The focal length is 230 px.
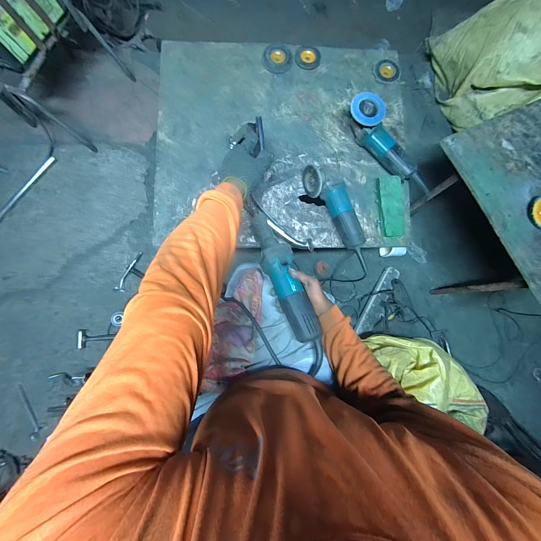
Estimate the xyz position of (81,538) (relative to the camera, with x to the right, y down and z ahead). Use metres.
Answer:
(-0.105, 0.150, 0.131)

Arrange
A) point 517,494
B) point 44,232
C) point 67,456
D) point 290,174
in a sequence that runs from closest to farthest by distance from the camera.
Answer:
point 67,456 → point 517,494 → point 290,174 → point 44,232

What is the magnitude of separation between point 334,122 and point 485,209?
50.8 cm

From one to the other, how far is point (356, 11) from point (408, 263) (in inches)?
60.57

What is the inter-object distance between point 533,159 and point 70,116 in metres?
1.752

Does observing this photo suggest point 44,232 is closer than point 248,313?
No

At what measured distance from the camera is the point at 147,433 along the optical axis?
0.603 feet

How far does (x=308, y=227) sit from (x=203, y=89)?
0.541 meters

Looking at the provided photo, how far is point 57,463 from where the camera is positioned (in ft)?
0.500

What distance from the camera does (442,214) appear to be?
3.705 ft

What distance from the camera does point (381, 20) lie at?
140.3 centimetres

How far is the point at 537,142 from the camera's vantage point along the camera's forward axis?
28.13 inches

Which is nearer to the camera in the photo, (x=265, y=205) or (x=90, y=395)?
(x=90, y=395)

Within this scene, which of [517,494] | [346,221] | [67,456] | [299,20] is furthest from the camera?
[299,20]

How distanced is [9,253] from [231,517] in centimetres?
142.0

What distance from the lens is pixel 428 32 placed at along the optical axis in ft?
4.466

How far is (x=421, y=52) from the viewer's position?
1.130 meters

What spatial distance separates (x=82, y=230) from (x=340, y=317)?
3.775 feet

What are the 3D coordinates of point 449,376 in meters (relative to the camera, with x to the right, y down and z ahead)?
(0.585, 0.347, 0.768)

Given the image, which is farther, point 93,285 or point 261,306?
point 93,285

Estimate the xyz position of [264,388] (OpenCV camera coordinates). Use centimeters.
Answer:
(-1.1, 20.0, 39.9)

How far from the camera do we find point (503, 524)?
17.5cm

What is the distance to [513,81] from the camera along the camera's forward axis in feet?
2.919
